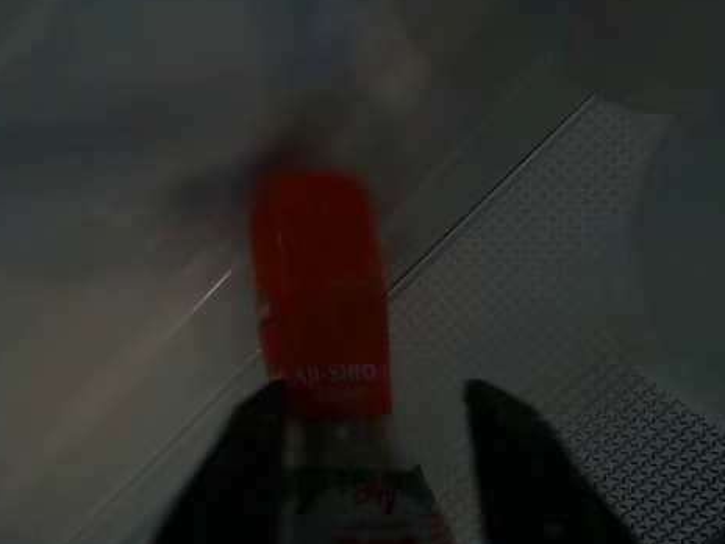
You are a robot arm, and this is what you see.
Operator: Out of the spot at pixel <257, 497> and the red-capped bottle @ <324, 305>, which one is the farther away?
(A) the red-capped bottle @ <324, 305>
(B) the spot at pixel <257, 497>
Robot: A
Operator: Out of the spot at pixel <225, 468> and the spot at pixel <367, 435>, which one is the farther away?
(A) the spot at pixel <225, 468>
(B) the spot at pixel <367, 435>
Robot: B
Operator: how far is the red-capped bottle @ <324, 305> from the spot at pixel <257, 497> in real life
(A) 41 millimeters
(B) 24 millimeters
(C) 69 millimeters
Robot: A
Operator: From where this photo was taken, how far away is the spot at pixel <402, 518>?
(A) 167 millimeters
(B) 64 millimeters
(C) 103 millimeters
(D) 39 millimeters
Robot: C
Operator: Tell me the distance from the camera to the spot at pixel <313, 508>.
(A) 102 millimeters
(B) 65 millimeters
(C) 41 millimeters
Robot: A
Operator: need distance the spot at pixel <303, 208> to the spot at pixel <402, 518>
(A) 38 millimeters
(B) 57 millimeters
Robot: B
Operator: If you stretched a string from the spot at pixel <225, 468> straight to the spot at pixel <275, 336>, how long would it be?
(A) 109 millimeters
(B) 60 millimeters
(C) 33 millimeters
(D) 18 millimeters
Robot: C
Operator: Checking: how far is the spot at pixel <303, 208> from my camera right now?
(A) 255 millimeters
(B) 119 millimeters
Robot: B
